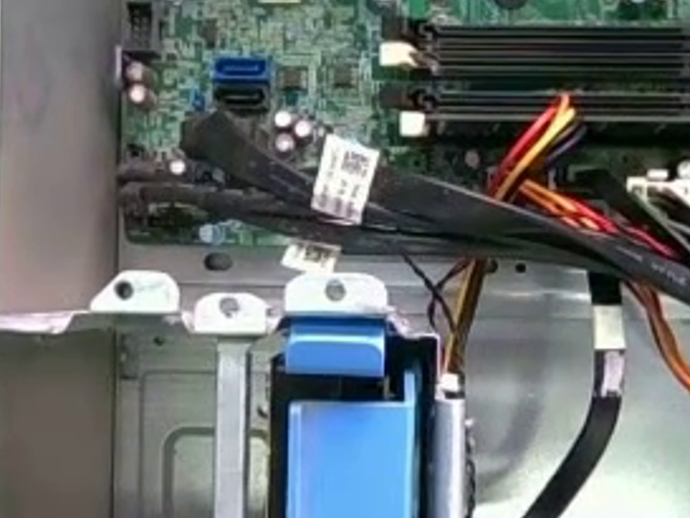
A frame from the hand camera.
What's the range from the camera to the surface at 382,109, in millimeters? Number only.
311
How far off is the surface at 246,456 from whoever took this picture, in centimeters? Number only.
17.4
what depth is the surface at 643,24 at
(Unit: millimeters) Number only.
307
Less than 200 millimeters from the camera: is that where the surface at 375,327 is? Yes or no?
Yes
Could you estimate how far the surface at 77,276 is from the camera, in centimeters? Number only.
27.7
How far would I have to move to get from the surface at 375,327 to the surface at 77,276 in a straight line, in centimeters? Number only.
13.3
